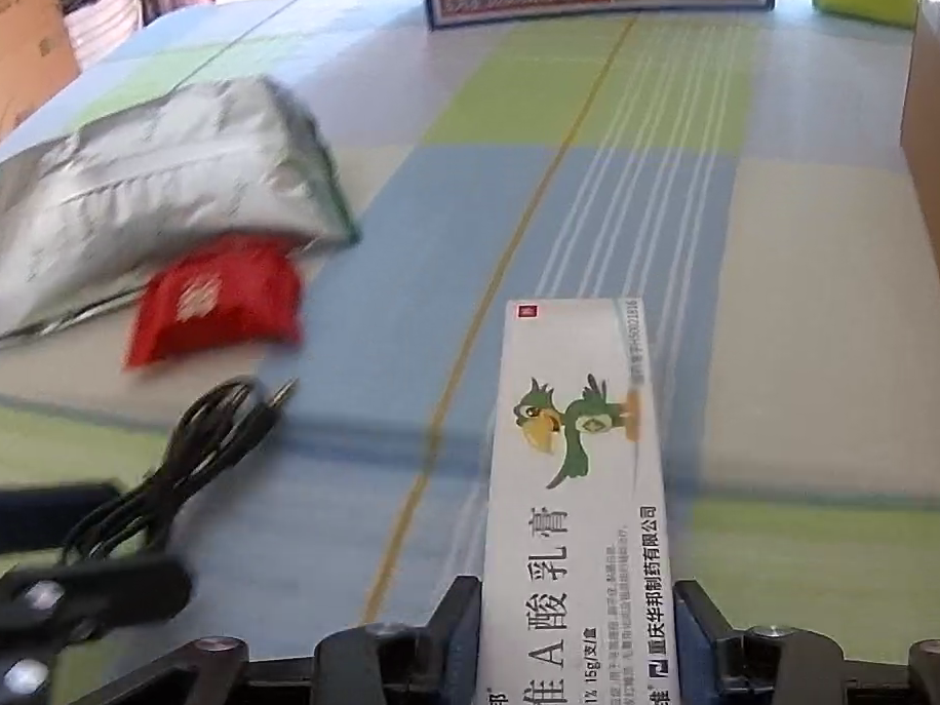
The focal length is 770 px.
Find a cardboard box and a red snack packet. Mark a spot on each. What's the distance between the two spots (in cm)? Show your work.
Cardboard box: pixel (580, 688), depth ≈ 12.0 cm
Red snack packet: pixel (238, 289), depth ≈ 24.2 cm
Difference in the image plane ≈ 14.4 cm
Depth difference = 24.2 − 12.0 = 12.2 cm
Distance = √(difference in the image plane² + depth difference²) = √(14.4² + 12.2²) = 18.9 cm
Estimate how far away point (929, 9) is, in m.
0.255
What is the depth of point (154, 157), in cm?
25.4
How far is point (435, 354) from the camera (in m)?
0.241
